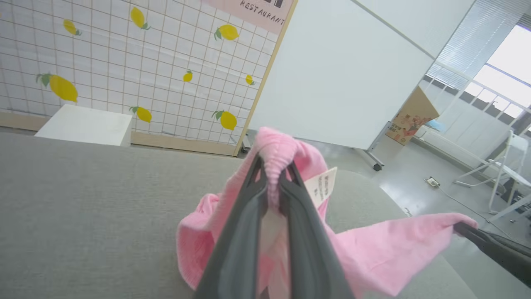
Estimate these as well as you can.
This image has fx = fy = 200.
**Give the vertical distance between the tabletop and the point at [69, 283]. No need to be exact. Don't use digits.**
Zero centimetres.

